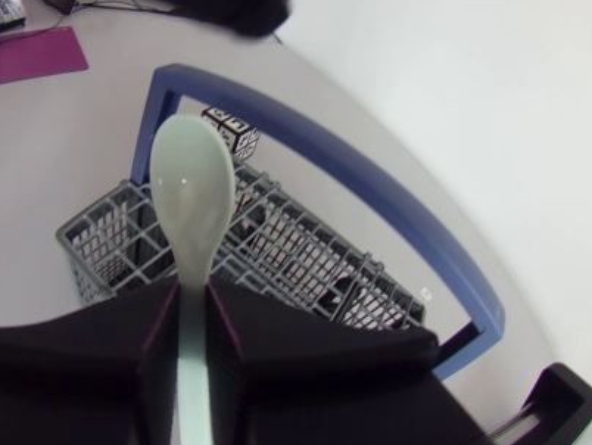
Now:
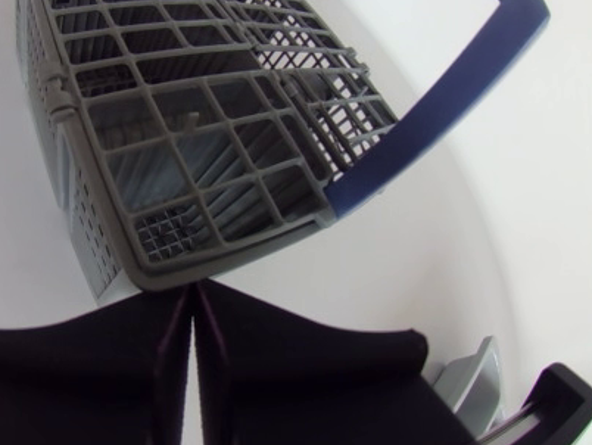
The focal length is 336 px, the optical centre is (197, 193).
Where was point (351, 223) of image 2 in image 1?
hidden
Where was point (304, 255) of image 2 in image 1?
hidden
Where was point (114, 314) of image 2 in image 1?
on the gripper
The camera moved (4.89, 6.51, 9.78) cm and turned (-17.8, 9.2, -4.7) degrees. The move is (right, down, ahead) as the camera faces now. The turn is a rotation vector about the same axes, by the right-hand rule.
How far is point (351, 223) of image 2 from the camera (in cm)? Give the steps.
In image 1: hidden, so can't triangulate
Depth by eye ~ 27.4 cm
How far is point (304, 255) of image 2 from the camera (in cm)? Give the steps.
In image 1: hidden, so can't triangulate
Depth by eye ~ 24.0 cm
